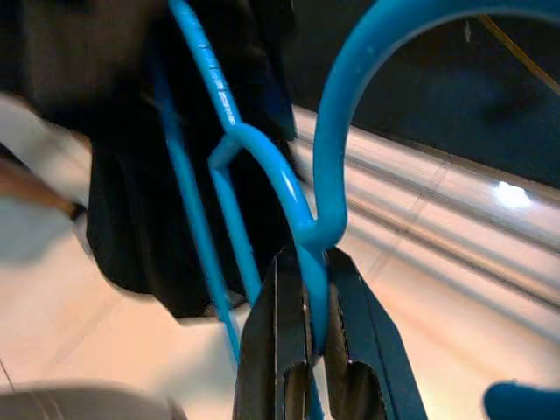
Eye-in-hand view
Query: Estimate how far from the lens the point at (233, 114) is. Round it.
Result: roughly 5 in
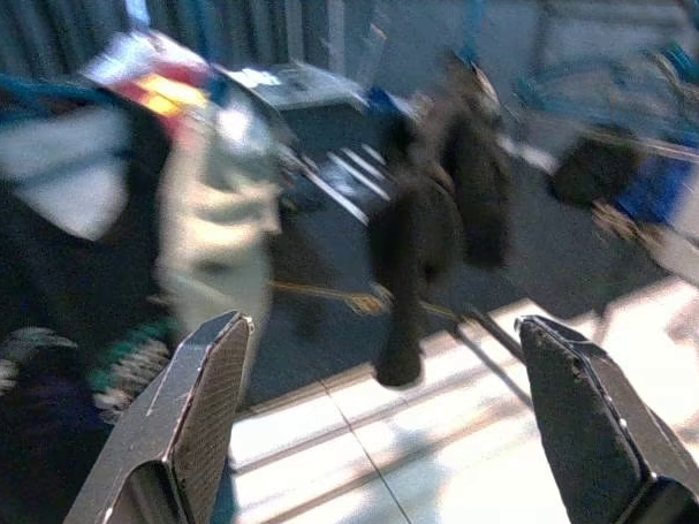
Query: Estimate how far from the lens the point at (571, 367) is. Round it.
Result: roughly 3 in
